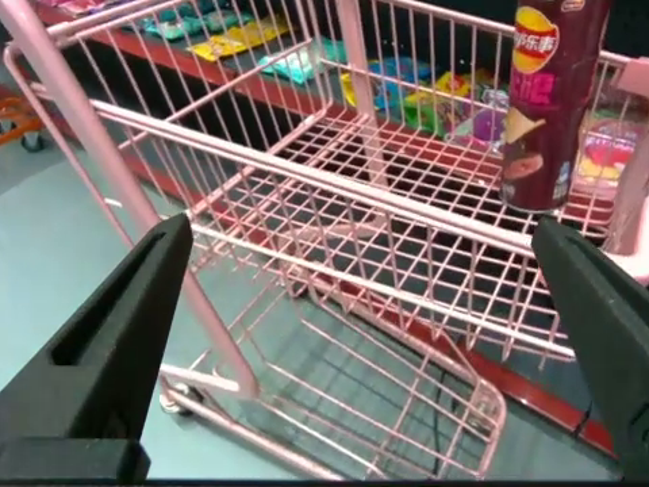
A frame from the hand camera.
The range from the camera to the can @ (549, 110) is 35.5cm.
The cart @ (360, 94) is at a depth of 61.5cm.
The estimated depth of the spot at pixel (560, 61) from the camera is 33.1cm.
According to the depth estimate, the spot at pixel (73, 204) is 145.5cm from the camera.
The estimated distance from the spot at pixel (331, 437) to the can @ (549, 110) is 69.9cm.
